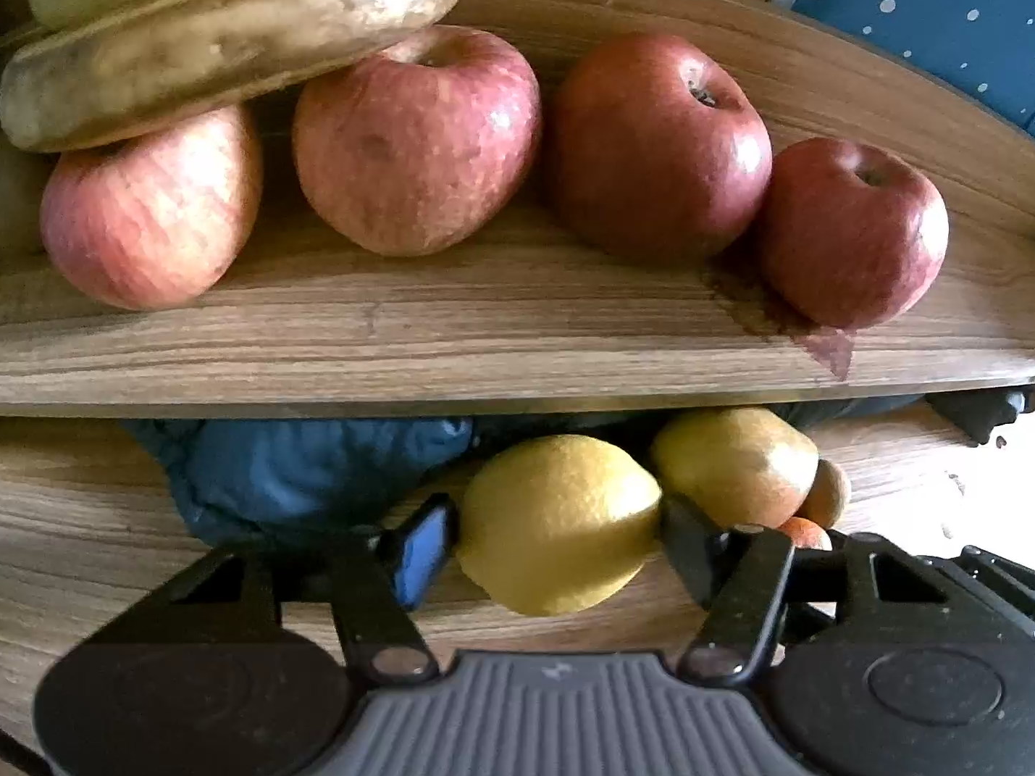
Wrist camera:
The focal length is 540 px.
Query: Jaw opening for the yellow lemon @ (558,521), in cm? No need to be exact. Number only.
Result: 5
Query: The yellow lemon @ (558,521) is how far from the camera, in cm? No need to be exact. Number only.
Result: 14
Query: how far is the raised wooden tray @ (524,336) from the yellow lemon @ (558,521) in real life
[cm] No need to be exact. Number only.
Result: 5
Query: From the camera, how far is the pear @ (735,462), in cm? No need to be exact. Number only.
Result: 16
